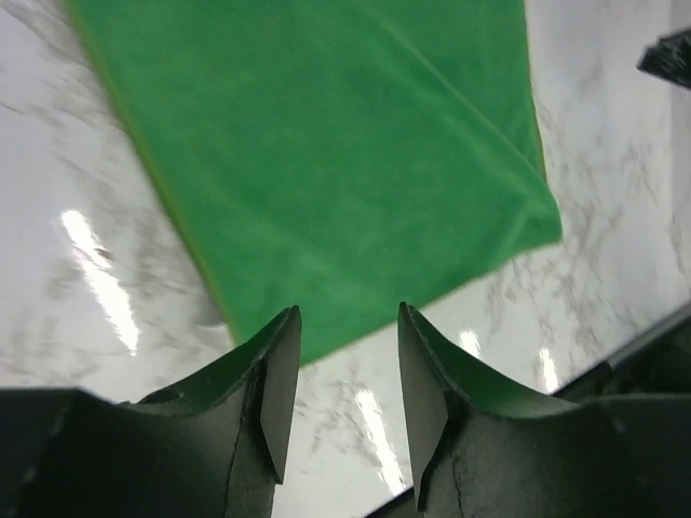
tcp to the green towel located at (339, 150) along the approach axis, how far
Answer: about 6.1 inches
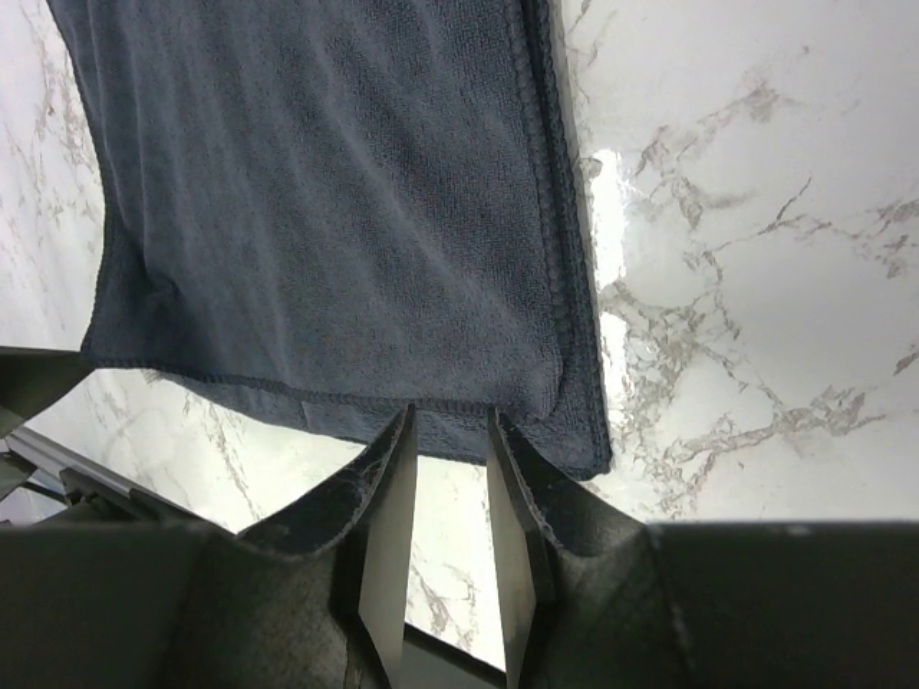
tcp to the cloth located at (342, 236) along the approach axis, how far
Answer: about 3.9 inches
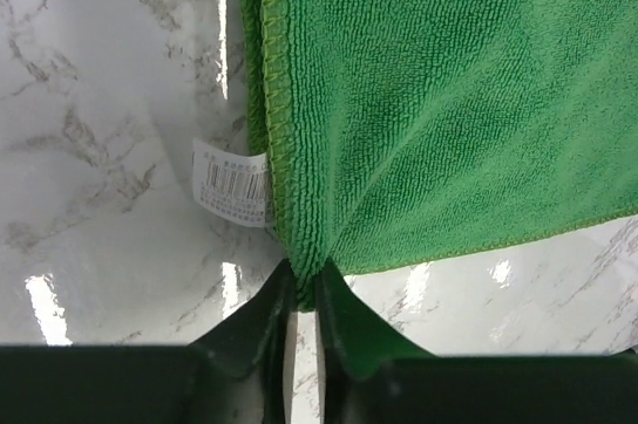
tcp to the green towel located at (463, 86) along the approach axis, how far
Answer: about 1.1 inches
